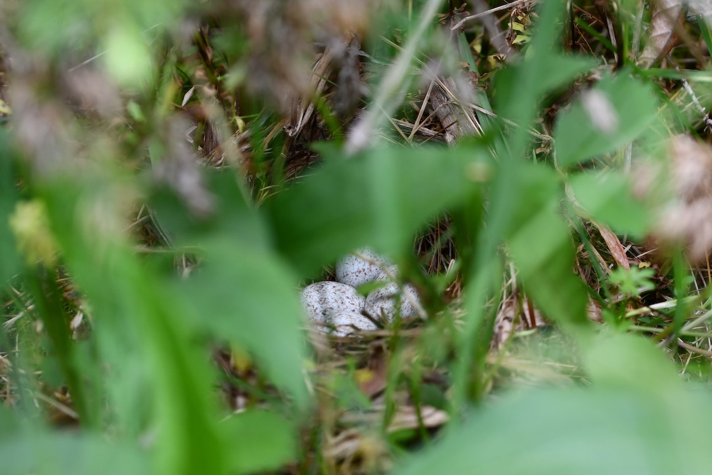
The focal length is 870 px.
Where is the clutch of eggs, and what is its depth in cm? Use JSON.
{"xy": [351, 303], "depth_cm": 26.2}
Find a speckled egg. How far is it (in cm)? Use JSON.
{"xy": [330, 300], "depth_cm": 26.1}
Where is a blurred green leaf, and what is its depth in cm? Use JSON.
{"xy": [238, 282], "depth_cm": 14.7}
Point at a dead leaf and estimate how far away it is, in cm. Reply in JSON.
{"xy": [614, 246], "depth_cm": 24.5}
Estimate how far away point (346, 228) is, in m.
0.171
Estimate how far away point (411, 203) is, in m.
0.165
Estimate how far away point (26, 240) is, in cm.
15.3
